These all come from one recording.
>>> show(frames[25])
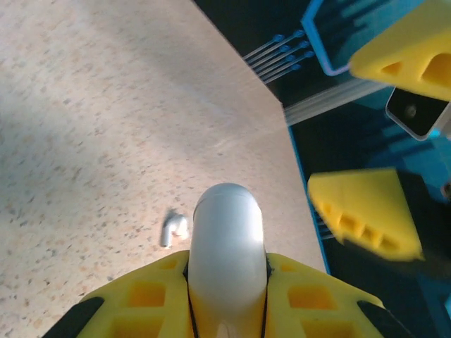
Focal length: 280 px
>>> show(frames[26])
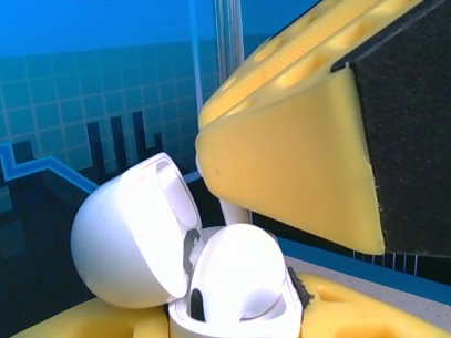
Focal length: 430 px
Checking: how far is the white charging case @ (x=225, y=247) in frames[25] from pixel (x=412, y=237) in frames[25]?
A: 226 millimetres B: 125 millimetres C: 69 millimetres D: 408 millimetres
B
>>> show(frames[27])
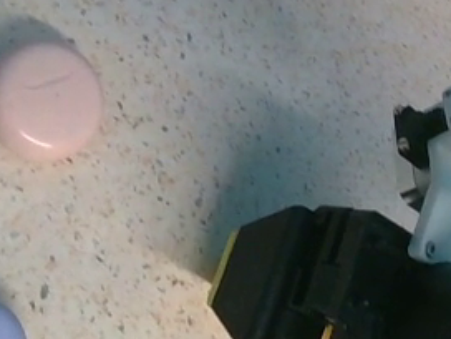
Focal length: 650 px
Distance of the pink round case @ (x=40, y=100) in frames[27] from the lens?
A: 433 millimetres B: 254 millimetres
B
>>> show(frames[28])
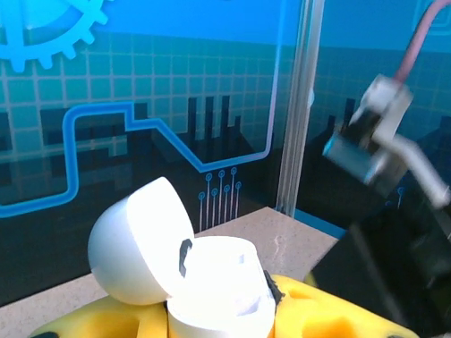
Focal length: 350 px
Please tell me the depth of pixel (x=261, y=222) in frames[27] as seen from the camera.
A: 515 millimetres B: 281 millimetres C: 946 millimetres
B
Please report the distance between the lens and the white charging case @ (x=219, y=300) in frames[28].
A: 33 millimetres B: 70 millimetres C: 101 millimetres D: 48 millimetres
B
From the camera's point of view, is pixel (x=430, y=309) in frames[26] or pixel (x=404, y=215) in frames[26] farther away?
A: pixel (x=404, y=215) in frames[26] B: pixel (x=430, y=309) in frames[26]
B
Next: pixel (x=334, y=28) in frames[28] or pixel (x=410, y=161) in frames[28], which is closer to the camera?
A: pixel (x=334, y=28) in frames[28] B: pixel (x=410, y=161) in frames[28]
B
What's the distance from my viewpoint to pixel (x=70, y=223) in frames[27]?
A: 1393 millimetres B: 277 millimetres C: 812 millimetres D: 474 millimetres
B
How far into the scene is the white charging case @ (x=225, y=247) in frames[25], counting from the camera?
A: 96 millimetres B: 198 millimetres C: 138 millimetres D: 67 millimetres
D
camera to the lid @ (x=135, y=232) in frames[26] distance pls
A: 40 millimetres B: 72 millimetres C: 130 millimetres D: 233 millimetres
B
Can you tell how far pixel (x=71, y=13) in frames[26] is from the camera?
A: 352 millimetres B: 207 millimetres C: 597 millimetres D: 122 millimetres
C
